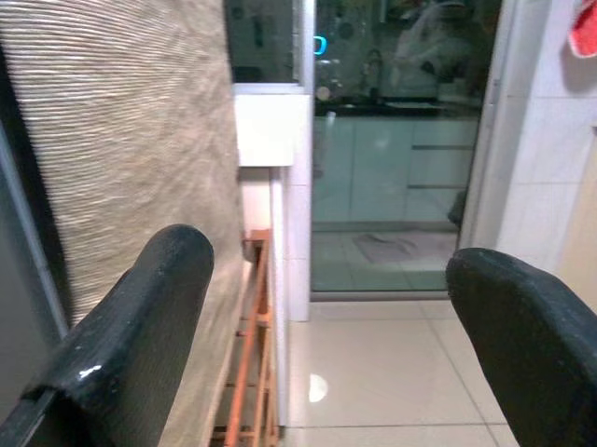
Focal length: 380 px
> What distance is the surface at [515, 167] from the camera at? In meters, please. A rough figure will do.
1.05
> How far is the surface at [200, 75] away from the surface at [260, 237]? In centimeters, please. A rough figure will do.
42
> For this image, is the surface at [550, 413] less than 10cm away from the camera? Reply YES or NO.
YES
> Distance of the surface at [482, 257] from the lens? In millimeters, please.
90
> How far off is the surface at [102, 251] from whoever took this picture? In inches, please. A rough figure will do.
7
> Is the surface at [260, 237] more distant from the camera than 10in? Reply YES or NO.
YES
